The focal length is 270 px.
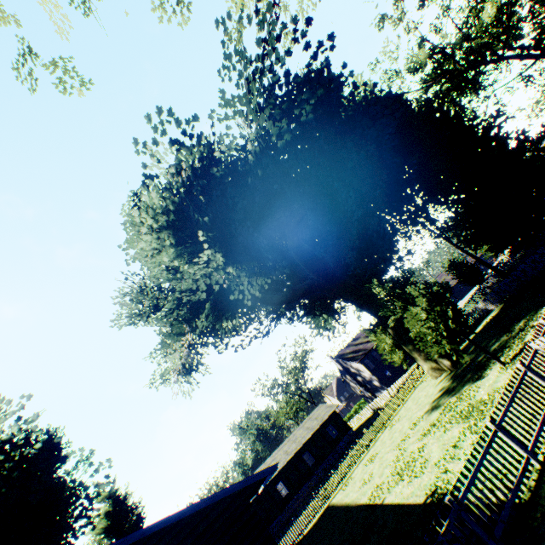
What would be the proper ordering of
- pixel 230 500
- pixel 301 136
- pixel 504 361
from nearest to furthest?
pixel 230 500, pixel 504 361, pixel 301 136

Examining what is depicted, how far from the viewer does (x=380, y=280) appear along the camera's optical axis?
1407 inches

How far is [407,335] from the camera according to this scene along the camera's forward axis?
24938mm

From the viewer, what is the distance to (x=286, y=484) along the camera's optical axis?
35.6 meters

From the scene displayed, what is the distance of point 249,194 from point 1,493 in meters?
22.6

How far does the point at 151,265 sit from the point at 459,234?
88.6 ft

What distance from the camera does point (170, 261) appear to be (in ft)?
73.4

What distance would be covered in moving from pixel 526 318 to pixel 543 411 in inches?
503

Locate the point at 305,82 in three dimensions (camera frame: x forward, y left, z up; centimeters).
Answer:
(1495, -180, 1044)

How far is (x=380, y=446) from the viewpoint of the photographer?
2266 centimetres

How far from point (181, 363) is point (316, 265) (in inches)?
691

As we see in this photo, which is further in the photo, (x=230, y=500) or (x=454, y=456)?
(x=454, y=456)

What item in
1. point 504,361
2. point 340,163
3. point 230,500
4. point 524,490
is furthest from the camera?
point 340,163

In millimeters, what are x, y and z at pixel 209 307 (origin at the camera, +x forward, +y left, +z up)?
(22172, 5162, -2875)

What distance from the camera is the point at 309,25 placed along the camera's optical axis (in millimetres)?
14000

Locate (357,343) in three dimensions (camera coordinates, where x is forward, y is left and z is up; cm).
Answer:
(5822, -1810, -1519)

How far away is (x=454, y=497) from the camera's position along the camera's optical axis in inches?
252

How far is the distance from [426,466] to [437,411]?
6313 millimetres

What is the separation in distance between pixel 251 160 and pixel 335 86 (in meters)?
6.21

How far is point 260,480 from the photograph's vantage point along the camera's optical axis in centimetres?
912

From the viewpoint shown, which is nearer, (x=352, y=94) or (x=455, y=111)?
(x=352, y=94)

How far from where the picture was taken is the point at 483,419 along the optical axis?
443 inches

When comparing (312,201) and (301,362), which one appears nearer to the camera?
(312,201)
